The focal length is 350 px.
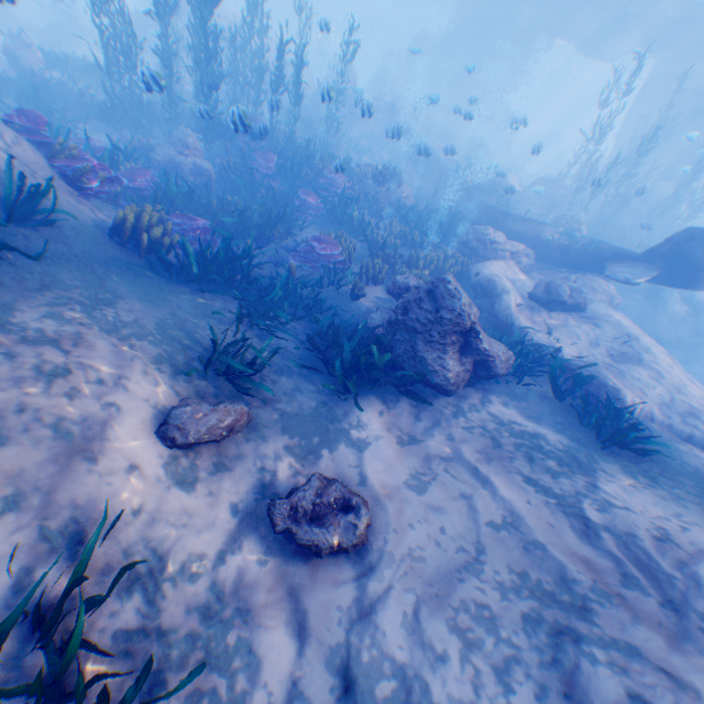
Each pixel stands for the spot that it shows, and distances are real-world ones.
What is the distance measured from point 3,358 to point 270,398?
3.38 metres

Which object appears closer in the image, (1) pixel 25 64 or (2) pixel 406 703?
(2) pixel 406 703

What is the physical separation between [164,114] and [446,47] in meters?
32.4

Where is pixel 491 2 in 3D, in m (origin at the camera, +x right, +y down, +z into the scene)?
(11.92, -29.92, 30.16)

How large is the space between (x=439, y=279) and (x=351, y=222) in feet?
24.0

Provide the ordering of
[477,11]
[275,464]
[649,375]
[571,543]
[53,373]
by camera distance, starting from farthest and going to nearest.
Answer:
[477,11] → [649,375] → [275,464] → [571,543] → [53,373]

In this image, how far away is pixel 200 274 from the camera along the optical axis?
7465mm

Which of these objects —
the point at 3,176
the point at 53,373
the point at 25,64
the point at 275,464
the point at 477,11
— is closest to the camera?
the point at 53,373

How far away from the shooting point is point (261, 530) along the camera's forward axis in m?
4.37

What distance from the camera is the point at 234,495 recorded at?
4570 mm

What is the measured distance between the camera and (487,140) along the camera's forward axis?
34344mm

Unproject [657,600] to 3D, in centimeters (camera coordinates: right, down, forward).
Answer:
(315, 256, 363)

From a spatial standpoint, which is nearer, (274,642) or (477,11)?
(274,642)

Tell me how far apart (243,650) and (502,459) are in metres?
4.29

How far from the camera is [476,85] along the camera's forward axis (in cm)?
3338

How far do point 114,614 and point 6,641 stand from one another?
2.62ft

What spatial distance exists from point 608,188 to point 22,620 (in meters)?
28.9

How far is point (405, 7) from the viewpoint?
58.3 meters

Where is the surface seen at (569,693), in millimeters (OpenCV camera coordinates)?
(1894, 2977, 3068)

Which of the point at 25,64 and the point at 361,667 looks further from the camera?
the point at 25,64

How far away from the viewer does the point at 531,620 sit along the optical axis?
3.57m

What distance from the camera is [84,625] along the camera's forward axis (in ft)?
9.13

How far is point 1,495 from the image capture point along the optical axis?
10.1ft
